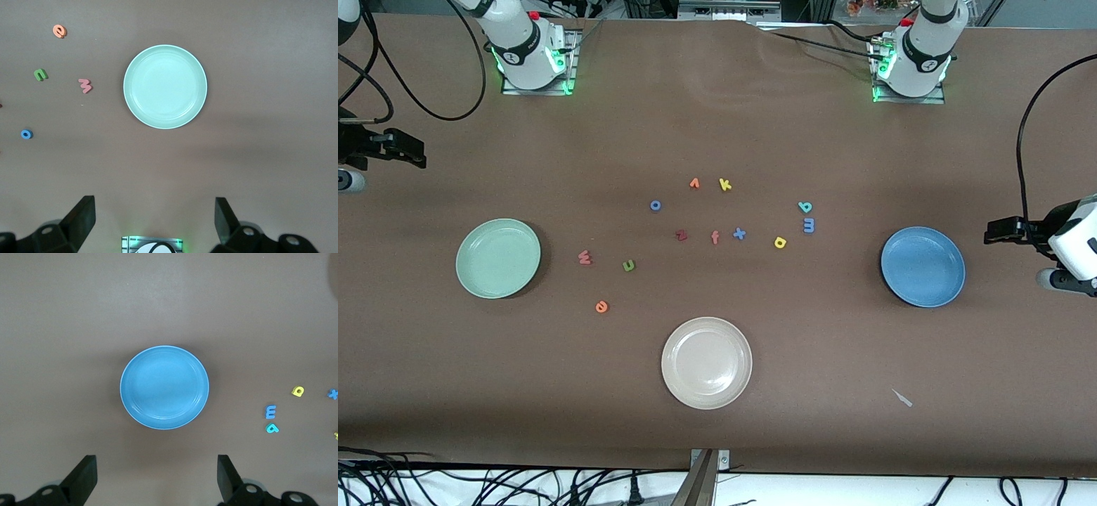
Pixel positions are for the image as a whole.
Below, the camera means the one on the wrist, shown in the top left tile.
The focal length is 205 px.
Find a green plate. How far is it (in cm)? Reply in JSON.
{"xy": [165, 86], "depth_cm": 50.2}
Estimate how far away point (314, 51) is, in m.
0.483
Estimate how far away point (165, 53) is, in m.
0.472
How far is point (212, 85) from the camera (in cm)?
50.5
